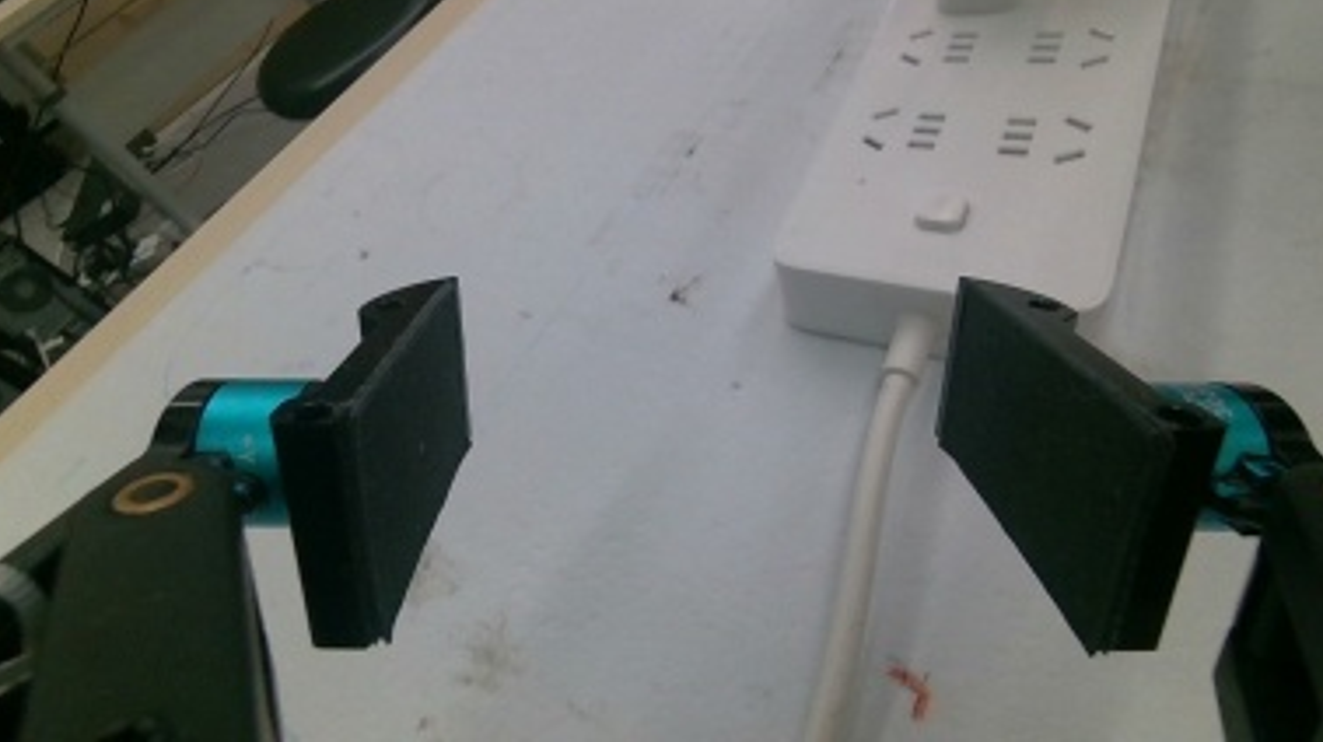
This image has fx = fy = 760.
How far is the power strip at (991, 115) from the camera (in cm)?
22.0
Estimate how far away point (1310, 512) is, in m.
0.06
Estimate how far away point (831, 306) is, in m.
0.21
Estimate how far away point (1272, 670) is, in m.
0.07
